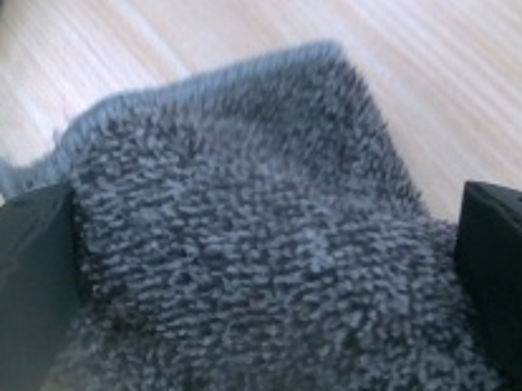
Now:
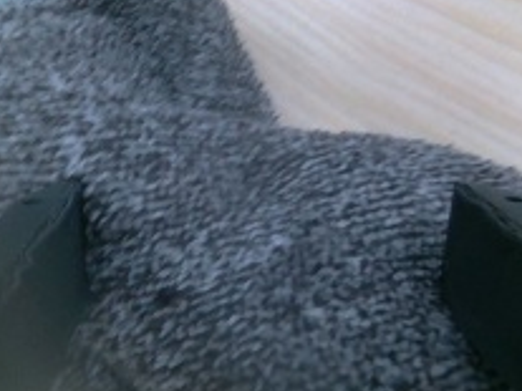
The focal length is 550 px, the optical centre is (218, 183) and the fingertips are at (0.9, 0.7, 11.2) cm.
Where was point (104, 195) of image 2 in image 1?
[366, 293]
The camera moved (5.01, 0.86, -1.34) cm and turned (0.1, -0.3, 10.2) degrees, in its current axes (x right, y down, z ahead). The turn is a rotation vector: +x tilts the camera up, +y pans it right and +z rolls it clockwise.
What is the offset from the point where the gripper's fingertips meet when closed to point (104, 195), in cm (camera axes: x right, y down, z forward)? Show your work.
Match in image 1: (366, 293)
Lens distortion: small
Corrected for the turn = (366, 293) rotated by (-0.1, 0.3, -10.2) degrees = (386, 266)
Shift in x = 386 − 104 = 282 px
Pixels from centre = 386 − 218 = 168 px
Depth = (focal length × move right − pixels from centre × move ahead) ÷ shift = (550 × 5.01 − 168 × (-1.34)) ÷ 282 = (2755.5 − (-225.12)) ÷ 282 = 2980.62 ÷ 282 = 10.6 cm
Right of the camera = (x − centre x) × depth ÷ focal length = (104 − 218) × 10.6 ÷ 550 = -2.2 cm
Down from the camera = (y − centre y) × depth ÷ focal length = (195 − 183) × 10.6 ÷ 550 = 0.2 cm
From the fingertips = (right, down, depth) − fingertips = (-2.2, 0.2, 10.6) − (0.9, 0.7, 11.2) = (-3.1, -0.5, -0.6) cm
If I closed now, would that point be between the fingertips? maybe
